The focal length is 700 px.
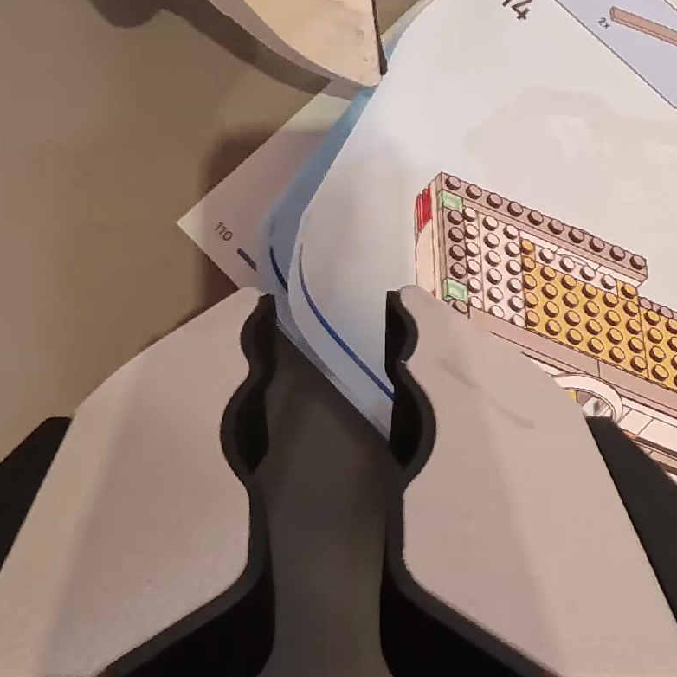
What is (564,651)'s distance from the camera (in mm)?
65

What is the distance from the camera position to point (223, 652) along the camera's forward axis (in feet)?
0.233

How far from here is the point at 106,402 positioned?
9.7cm

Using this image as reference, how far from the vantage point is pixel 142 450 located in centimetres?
8.8

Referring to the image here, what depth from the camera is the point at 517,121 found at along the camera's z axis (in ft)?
0.556

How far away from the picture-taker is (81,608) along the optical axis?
0.069 meters

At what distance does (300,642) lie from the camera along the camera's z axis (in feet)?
0.508

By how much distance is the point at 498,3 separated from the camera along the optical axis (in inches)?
6.83

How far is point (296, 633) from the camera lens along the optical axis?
15.5 centimetres
